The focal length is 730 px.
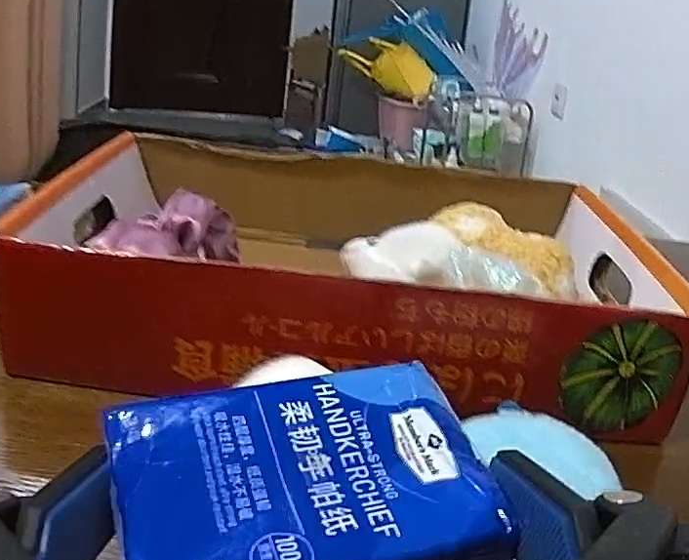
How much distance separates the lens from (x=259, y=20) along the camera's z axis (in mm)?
4535

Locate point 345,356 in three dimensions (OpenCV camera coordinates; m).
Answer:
(0.001, 0.033, 0.311)

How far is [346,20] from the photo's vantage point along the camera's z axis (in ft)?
9.647

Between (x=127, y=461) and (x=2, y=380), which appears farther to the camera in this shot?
(x=2, y=380)

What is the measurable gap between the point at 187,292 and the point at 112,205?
17.1cm

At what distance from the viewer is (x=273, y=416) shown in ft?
0.472

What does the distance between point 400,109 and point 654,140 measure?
1.447 m

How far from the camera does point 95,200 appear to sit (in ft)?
1.366

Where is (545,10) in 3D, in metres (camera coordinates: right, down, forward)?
(0.599, -0.795, 2.003)

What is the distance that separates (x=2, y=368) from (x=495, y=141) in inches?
70.30

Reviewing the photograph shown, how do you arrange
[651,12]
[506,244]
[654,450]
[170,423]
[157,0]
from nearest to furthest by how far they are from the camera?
[170,423]
[654,450]
[506,244]
[651,12]
[157,0]

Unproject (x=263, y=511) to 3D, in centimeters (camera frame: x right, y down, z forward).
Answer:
(-1.4, 4.1, 12.4)

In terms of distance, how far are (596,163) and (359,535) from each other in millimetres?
1651

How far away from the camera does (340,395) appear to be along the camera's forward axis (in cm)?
15.1

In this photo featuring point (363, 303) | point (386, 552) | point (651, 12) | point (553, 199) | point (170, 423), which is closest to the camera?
point (386, 552)

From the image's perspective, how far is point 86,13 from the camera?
399.2 cm

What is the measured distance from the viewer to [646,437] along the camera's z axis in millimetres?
329

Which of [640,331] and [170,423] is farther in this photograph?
[640,331]

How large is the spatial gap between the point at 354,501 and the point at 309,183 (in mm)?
404

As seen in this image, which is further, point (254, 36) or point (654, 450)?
point (254, 36)

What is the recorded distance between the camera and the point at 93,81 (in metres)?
4.355

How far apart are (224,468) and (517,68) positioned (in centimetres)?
228.6

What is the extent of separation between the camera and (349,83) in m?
3.043
